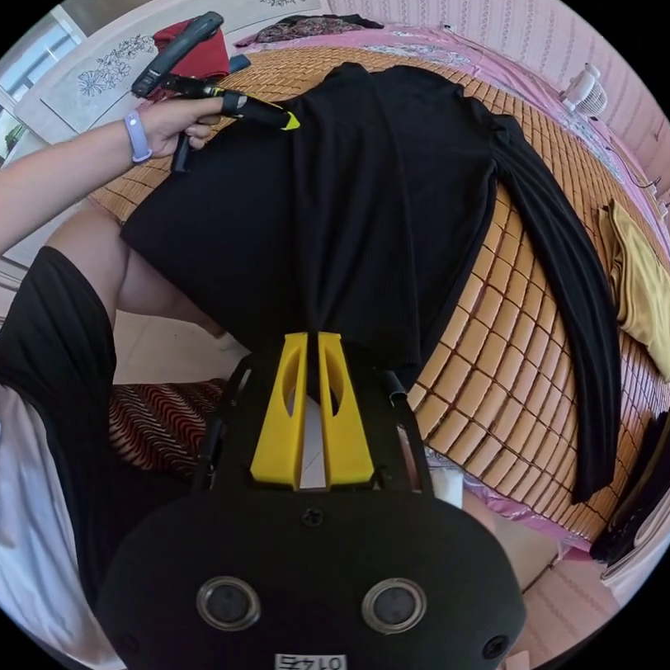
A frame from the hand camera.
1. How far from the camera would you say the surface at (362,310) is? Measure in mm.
196
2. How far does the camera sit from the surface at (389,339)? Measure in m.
0.189
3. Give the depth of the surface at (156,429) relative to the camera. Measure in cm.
28.5
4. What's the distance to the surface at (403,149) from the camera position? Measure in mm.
228
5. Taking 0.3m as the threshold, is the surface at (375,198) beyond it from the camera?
nope
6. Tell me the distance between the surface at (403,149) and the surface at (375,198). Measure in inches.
4.0
